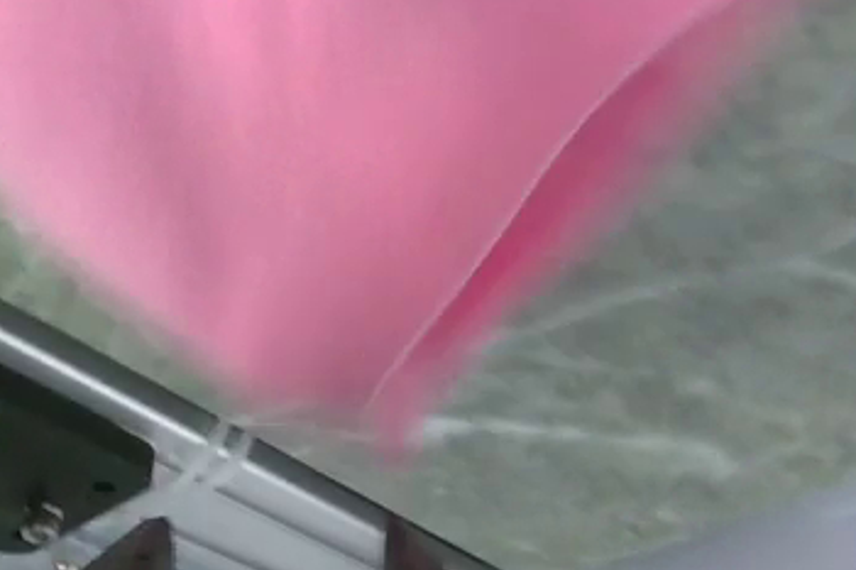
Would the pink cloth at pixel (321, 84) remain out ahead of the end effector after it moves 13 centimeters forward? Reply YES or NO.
NO.
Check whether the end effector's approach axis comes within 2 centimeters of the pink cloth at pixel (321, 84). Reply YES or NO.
NO.
